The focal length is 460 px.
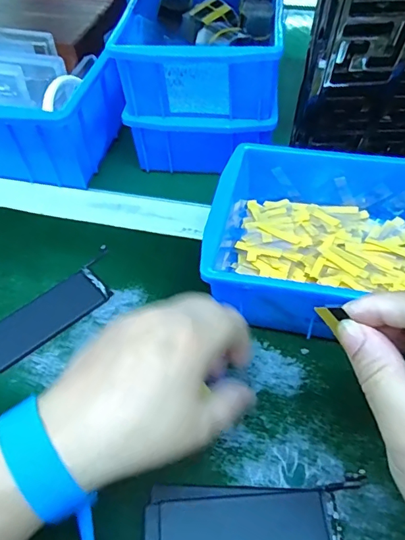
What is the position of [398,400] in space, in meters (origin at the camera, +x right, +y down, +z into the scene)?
(0.075, 0.051, 0.177)

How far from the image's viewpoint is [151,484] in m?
0.265

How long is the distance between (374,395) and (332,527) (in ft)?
0.344

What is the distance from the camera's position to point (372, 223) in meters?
0.366

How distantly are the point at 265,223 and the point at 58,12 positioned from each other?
0.467 meters

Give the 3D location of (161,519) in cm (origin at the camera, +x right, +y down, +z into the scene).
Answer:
(-2.2, 13.6, 24.9)

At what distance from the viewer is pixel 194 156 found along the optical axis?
0.430 metres

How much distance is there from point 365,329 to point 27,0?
0.608m

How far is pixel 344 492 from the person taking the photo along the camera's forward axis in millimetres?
261

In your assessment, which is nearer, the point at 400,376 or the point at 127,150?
the point at 400,376

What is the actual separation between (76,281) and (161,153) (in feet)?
0.475

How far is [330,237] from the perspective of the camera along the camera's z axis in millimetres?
354

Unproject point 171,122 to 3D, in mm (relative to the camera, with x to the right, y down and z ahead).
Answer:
(-26, -125, 398)

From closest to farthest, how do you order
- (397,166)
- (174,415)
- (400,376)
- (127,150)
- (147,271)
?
(400,376) < (174,415) < (397,166) < (147,271) < (127,150)

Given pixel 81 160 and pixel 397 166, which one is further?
pixel 81 160

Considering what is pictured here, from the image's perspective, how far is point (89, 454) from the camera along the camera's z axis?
7.64 inches

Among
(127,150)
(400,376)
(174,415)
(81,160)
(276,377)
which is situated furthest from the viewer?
(127,150)

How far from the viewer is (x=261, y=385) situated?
30.4cm

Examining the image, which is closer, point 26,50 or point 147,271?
point 147,271

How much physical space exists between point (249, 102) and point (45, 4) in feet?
1.293

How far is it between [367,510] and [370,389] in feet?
0.370

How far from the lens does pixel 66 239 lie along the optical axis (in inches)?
15.48

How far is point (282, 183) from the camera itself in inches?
15.03
